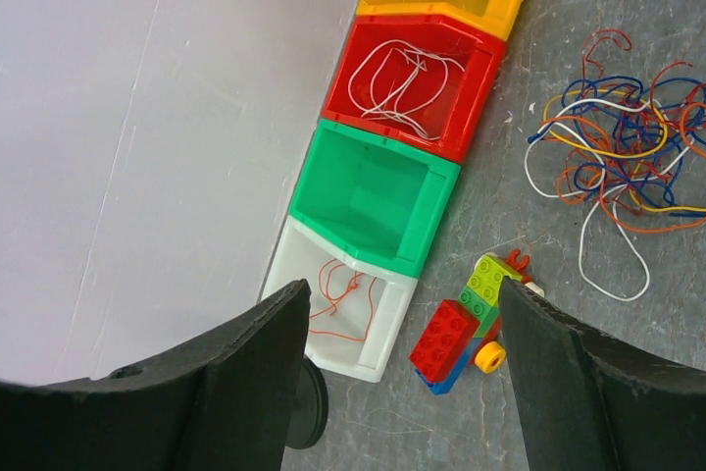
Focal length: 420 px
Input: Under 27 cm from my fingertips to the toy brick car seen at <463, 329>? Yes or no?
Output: Yes
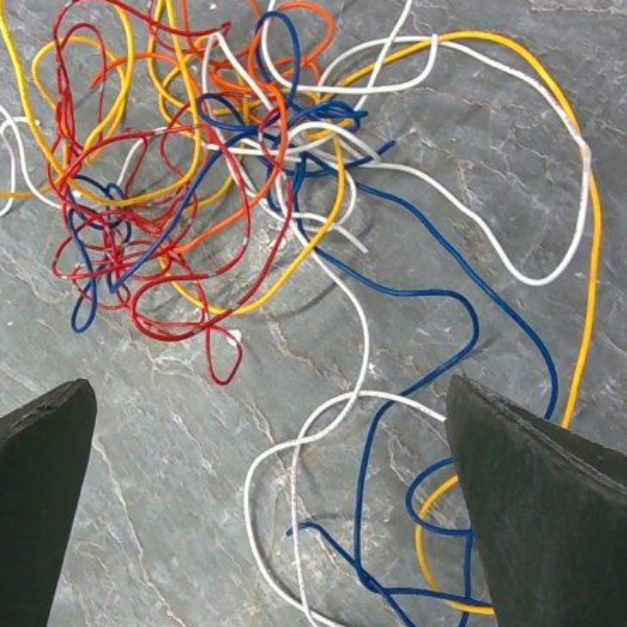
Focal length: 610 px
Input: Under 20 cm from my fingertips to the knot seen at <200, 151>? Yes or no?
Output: Yes
